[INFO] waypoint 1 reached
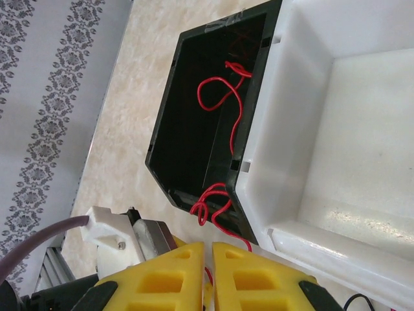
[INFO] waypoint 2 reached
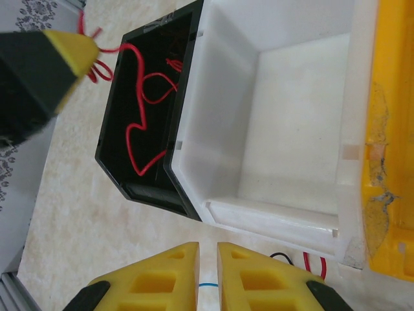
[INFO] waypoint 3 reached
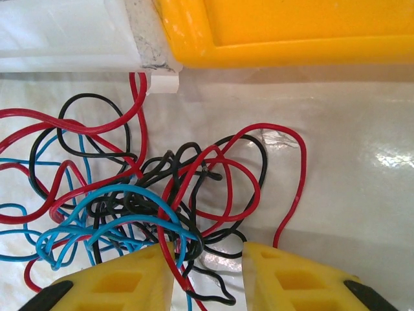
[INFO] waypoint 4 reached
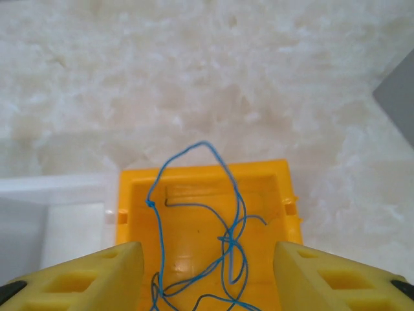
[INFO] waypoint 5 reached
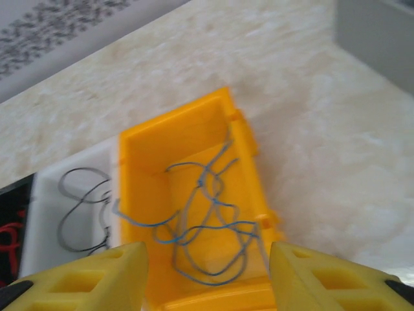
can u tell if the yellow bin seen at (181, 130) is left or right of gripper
Left.
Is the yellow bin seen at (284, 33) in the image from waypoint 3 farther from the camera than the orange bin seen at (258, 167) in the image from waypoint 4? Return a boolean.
False
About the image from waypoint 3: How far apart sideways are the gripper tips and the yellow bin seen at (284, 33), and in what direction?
Right: 0.8 in.
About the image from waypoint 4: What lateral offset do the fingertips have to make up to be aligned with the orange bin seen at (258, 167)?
Right: 1.4 in.
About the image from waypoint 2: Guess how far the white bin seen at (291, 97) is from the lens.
8.7 in.
